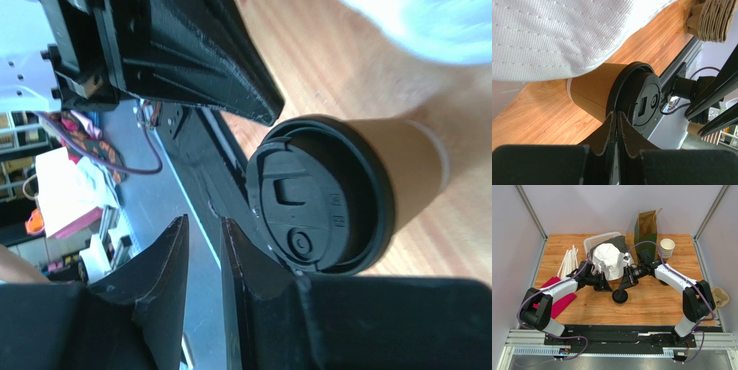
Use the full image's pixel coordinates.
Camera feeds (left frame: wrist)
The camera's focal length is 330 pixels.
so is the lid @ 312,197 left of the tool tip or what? nope
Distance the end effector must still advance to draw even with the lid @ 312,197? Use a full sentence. The approach-axis offset between the TCP and the lid @ 312,197 is 16 mm.
